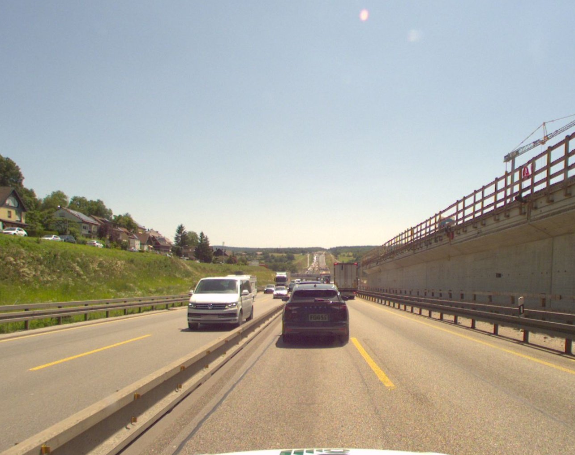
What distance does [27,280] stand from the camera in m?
32.6

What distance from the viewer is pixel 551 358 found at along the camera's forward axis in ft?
27.9

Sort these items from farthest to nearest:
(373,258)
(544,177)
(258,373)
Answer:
(373,258)
(544,177)
(258,373)

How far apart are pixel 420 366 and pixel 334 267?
1553 inches

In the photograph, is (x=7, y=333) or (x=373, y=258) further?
(x=373, y=258)

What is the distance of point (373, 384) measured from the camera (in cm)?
642

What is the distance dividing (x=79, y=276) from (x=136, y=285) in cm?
1020

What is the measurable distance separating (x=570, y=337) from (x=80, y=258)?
50079 mm

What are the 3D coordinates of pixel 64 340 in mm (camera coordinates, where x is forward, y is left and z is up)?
(12809, 6515, -3312)

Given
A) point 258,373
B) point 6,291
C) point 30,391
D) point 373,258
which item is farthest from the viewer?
point 373,258

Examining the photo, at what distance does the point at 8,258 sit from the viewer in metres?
32.9

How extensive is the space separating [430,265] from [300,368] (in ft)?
98.0

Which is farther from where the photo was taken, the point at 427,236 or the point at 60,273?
the point at 60,273

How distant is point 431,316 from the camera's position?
21009 mm

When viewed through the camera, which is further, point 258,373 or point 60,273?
point 60,273

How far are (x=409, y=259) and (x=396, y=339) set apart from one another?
29166 millimetres

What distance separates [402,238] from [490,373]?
35.1 metres

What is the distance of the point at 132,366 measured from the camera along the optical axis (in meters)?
8.36

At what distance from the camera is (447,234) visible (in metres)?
26.9

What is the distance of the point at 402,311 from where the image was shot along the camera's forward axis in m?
25.4

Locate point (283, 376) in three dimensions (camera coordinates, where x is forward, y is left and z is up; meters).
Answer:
(7.23, 0.05, -2.54)

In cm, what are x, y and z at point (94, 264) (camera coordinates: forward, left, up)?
(5343, 2301, -467)

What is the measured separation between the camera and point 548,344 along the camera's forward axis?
35.1 ft
